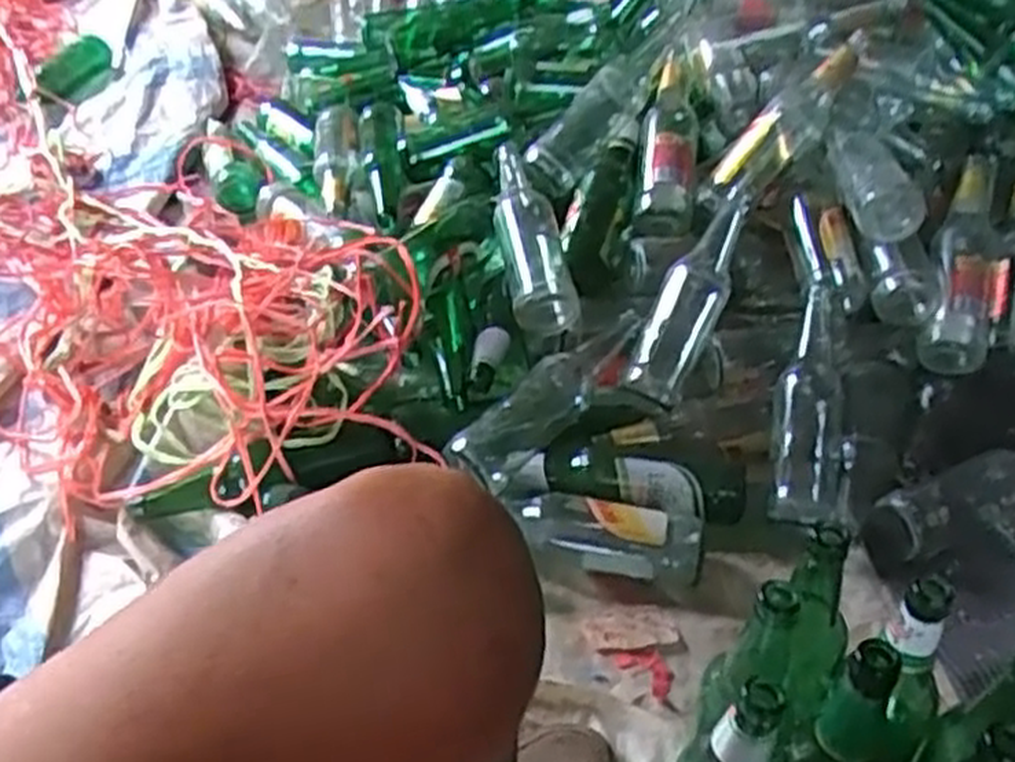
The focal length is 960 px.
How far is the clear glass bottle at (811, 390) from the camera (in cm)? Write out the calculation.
Endpoints: (813, 284), (808, 526)
Real size ≈ 25.8 cm
Size in the image = √((813 − 808)² + (526 − 284)²) = 242 px
Depth = focal length × real size / size in the image = 960 × 25.8 / 242 = 102.3 cm
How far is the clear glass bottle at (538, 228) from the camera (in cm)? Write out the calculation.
Endpoints: (511, 142), (552, 336)
Real size ≈ 23.6 cm
Size in the image = √((552 − 511)² + (336 − 142)²) = 198 px
Depth = focal length × real size / size in the image = 960 × 23.6 / 198 = 114.4 cm
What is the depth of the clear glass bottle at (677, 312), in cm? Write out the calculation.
Endpoints: (744, 193), (650, 400)
Real size ≈ 25.4 cm
Size in the image = √((744 − 650)² + (400 − 193)²) = 227 px
Depth = focal length × real size / size in the image = 960 × 25.4 / 227 = 107.4 cm
